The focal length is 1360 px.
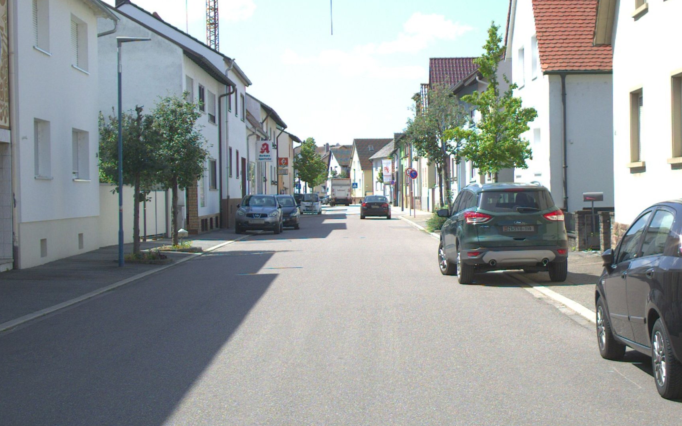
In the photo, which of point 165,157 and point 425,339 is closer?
point 425,339

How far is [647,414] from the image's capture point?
31.6ft

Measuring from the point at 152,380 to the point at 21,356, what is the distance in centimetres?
266

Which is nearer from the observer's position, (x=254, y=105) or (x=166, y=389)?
(x=166, y=389)

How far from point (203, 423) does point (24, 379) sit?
3.14 meters

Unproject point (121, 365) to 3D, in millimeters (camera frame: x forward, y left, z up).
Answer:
(12434, 2006, -1383)

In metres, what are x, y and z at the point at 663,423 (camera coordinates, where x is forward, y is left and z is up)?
(9.26, -2.19, -1.42)

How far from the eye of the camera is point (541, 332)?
1521 centimetres

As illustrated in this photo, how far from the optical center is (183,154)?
124 feet

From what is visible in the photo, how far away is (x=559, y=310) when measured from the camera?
17958 mm

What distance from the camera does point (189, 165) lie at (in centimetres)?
3776

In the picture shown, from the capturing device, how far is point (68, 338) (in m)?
15.2

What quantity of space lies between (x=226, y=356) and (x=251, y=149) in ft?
179

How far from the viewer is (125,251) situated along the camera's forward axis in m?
34.9

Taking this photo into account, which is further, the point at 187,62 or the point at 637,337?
the point at 187,62

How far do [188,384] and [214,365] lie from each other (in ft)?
3.83

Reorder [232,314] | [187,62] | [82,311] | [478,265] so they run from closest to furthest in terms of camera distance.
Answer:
1. [232,314]
2. [82,311]
3. [478,265]
4. [187,62]

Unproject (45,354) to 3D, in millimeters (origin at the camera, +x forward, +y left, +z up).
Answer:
(13565, 2939, -1394)

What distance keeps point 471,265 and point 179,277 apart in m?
6.15

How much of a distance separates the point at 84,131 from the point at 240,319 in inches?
687

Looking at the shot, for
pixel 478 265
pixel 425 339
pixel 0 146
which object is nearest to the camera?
pixel 425 339

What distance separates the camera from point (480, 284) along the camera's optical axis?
22672 millimetres

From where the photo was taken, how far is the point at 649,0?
25.5 metres
